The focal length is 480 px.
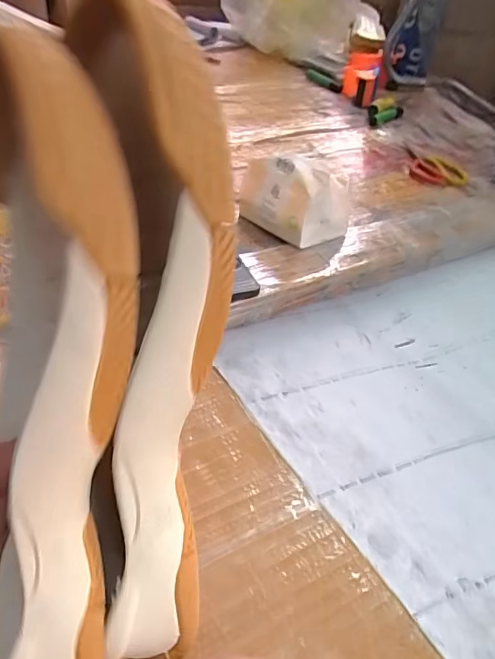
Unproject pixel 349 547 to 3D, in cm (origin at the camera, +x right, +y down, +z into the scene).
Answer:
(8.0, 17.3, 35.7)

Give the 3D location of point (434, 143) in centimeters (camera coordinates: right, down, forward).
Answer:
(39.1, -37.9, 108.6)

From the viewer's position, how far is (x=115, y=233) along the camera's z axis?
4.94 inches

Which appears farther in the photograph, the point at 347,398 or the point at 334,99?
the point at 334,99

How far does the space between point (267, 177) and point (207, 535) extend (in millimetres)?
521

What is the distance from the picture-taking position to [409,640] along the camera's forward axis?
1.011 ft

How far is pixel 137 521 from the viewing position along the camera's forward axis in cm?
15.0

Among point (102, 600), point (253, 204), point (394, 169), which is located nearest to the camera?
point (102, 600)

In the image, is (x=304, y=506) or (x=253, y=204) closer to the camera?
(x=304, y=506)

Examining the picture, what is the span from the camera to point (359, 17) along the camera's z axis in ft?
4.857

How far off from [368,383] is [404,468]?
0.126 metres

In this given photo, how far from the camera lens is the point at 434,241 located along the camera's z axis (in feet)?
2.424

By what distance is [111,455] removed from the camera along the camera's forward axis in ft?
0.472

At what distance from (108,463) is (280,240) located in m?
0.580

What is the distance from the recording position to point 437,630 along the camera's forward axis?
34.4 cm

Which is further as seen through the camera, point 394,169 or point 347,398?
point 394,169

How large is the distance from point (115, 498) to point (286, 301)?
50.6cm

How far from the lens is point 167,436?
0.489 feet

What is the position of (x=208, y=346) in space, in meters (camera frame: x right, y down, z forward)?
(-0.012, 0.006, 0.141)

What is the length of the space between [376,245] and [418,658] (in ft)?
1.781

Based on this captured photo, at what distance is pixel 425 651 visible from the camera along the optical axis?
0.304 metres

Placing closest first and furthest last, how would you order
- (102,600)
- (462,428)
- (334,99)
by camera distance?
1. (102,600)
2. (462,428)
3. (334,99)
